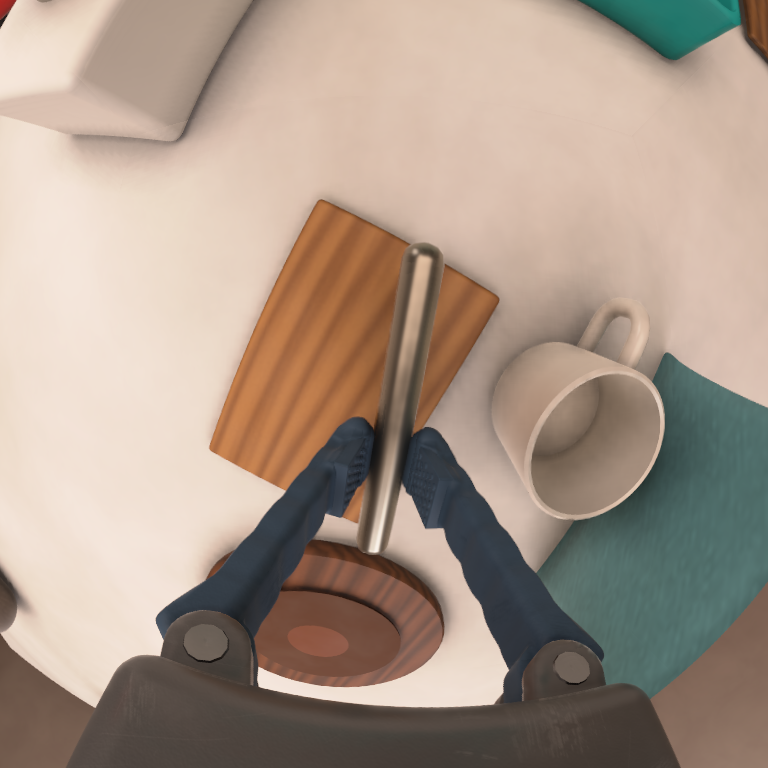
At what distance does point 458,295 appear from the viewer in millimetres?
201

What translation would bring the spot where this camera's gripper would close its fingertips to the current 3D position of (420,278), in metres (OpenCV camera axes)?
(0.012, -0.074, -0.034)

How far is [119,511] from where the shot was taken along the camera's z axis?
10.35 inches

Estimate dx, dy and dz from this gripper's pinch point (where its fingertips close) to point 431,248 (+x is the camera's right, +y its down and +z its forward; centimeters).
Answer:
(1.7, -8.7, -3.5)

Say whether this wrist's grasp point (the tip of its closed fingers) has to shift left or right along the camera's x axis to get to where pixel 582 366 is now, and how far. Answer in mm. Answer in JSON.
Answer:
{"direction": "right", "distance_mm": 92}

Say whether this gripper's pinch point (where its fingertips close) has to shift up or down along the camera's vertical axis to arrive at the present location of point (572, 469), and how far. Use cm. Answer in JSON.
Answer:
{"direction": "down", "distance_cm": 2.2}

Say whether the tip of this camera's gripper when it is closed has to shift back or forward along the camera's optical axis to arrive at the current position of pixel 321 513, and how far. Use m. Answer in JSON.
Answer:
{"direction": "back", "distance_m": 0.050}

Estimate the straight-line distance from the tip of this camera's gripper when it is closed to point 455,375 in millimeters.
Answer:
70

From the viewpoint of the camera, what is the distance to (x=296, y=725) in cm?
3.5

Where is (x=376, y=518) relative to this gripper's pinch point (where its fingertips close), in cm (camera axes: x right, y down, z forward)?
(-0.6, 3.3, -0.1)

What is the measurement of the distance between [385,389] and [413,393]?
12 mm

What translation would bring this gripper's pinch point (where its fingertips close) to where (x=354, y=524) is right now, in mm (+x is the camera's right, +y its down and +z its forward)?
(-24, 71, 83)

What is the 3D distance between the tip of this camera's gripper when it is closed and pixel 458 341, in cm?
7.9

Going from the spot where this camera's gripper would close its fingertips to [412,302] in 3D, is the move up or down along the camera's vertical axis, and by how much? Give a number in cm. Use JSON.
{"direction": "up", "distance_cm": 6.5}

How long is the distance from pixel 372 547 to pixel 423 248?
5.76 inches

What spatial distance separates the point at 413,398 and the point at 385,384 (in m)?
0.013

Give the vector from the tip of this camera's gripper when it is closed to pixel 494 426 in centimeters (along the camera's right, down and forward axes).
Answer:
(6.7, -0.6, 5.0)

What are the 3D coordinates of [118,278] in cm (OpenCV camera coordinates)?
(-18.6, -7.4, 20.3)

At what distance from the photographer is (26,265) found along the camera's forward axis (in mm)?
196

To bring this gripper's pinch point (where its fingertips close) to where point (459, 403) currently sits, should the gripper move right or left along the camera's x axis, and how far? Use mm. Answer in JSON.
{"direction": "right", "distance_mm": 45}
